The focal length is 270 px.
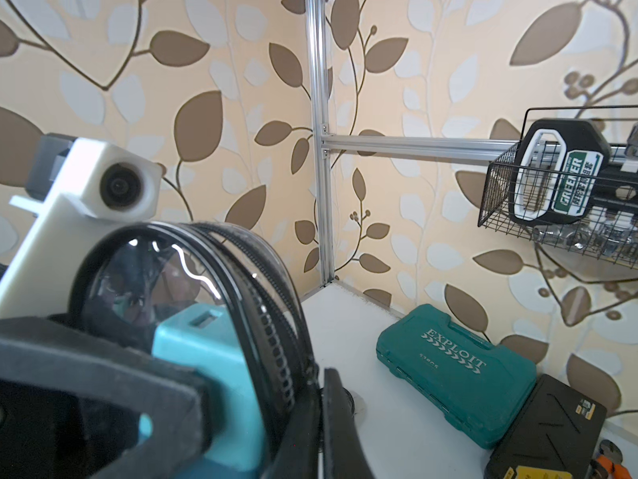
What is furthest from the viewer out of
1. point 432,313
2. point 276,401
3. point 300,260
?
point 300,260

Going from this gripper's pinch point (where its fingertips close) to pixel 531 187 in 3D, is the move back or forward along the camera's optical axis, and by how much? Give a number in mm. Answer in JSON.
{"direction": "forward", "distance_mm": 252}

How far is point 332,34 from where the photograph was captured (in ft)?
2.132

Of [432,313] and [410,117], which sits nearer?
[410,117]

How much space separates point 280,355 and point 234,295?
0.023m

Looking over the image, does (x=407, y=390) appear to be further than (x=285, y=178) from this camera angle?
No

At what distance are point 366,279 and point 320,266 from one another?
168 mm

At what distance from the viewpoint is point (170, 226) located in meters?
0.092

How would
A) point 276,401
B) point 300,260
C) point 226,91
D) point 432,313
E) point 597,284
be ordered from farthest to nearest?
point 300,260 > point 432,313 > point 226,91 > point 597,284 > point 276,401

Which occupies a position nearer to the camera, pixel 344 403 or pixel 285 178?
pixel 344 403

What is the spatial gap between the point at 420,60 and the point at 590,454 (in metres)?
0.667

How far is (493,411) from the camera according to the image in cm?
44.1

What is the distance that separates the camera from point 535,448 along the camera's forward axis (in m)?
0.414

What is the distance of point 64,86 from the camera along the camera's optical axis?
1.310 feet

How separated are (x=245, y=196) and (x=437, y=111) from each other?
0.457 metres

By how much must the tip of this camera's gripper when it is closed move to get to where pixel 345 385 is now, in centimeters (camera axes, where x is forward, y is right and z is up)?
(45.7, 5.5, -22.9)

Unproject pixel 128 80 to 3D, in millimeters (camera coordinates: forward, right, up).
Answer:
(451, -328, 255)

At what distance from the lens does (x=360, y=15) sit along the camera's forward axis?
58.6cm

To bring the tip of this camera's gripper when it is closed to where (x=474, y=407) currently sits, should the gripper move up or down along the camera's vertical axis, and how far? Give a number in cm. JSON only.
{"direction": "down", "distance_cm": 20.7}

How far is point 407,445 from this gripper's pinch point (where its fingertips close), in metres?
0.468

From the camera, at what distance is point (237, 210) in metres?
0.653

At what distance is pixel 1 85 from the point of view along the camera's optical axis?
1.176 ft

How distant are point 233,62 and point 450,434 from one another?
2.563ft

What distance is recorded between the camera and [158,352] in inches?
3.08

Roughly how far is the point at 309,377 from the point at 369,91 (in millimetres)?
661

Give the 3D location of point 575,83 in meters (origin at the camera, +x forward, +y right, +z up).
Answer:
(0.390, 0.372, 0.211)

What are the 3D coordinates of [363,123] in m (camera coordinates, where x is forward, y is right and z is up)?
(0.660, 0.111, 0.266)
